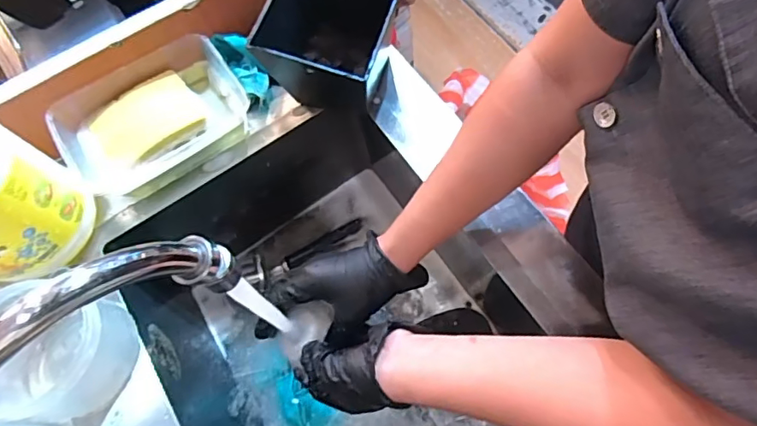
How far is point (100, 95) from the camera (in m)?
0.51
